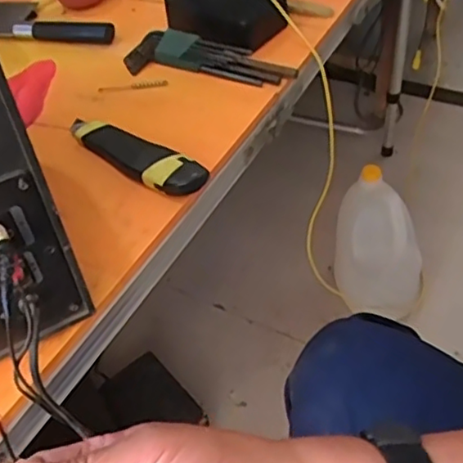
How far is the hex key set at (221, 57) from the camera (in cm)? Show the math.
Edges: (124, 57), (297, 73)
Physical size across the view ≈ 17.8 cm
Size in pixels = √((297 − 124)² + (73 − 57)²) = 174 px
Focal length ≈ 620 px
Depth = focal length × physical size / size in pixels = 620 × 17.8 / 174 = 63.4 cm
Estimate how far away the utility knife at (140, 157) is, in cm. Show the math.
Edges: (70, 128), (202, 187)
Physical size across the view ≈ 12.7 cm
Size in pixels = √((202 − 70)² + (187 − 128)²) = 145 px
Depth = focal length × physical size / size in pixels = 620 × 12.7 / 145 = 54.3 cm
